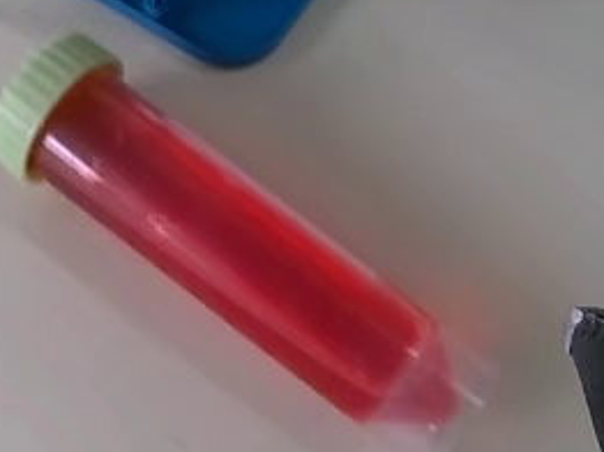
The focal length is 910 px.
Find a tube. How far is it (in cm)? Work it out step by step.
Pixel: (227, 240)
Edge pixels: (13, 78), (461, 403)
Size in the image = √((461 - 13)² + (403 - 78)²) = 553 px
Real size ≈ 11.3 cm
Depth = focal length × real size / size in the image = 910 × 11.3 / 553 = 18.6 cm
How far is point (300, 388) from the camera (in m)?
0.196
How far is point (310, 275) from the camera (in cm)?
18.3
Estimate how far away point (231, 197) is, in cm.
18.9
